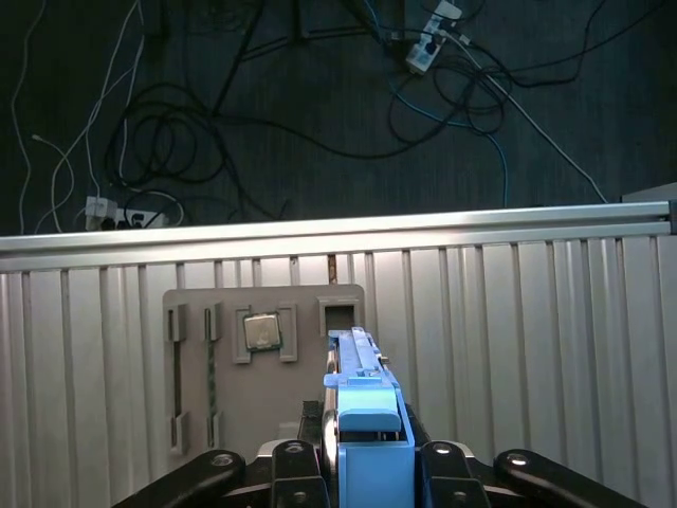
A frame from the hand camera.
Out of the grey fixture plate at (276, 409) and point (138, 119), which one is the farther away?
point (138, 119)
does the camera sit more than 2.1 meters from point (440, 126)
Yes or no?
no
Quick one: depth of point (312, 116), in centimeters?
128.5 centimeters
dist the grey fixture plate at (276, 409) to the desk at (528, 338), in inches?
11.0 inches
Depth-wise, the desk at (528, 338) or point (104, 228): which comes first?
the desk at (528, 338)
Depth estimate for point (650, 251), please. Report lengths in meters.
0.462 meters
